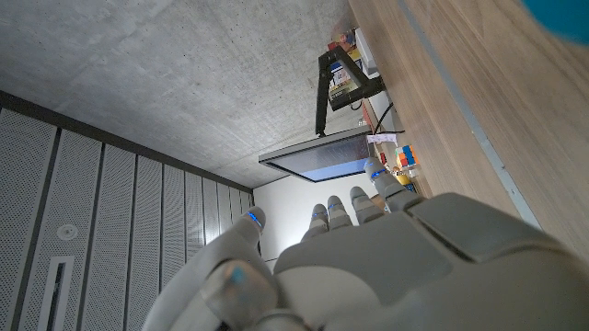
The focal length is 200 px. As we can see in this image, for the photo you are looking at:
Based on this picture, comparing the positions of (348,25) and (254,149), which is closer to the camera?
(348,25)

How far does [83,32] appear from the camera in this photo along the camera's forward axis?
0.84 meters

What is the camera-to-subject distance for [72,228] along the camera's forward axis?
105.5cm

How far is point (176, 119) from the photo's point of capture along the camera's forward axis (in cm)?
137.5

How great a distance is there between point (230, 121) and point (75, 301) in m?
1.21

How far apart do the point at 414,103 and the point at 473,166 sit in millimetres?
181

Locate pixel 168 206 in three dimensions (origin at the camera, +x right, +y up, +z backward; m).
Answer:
(-0.994, -0.222, -1.602)

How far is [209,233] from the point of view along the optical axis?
188.6 cm

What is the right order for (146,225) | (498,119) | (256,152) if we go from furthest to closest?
(256,152)
(146,225)
(498,119)

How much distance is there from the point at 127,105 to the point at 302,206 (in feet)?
5.89

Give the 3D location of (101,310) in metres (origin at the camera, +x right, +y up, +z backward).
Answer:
(-1.006, -0.642, -1.059)

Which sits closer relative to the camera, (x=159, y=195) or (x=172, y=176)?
(x=159, y=195)

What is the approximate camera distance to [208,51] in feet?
3.36

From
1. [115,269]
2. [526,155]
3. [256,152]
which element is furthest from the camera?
[256,152]

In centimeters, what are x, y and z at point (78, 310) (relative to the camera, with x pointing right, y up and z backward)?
(-104.8, -59.8, -98.7)

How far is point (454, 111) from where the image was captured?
277 millimetres

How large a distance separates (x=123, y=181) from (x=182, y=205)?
45.7cm

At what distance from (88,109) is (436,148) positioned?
168.2 cm

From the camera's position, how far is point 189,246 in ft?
5.41

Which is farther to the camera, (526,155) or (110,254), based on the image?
(110,254)

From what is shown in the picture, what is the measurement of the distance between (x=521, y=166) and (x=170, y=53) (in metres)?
1.26

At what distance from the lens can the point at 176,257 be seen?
4.984ft

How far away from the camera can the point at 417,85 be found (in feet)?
1.20
